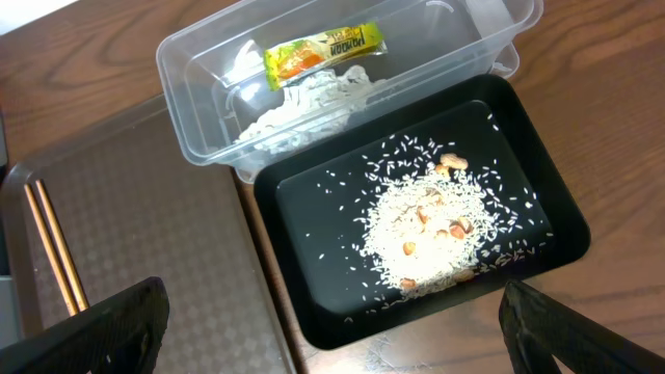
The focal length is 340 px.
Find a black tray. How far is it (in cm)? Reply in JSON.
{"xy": [472, 115], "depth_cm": 35.7}
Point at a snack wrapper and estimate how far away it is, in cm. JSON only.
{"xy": [306, 55], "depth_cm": 36.6}
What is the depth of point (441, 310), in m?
0.322
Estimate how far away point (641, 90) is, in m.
0.335
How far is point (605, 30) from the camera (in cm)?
35.1
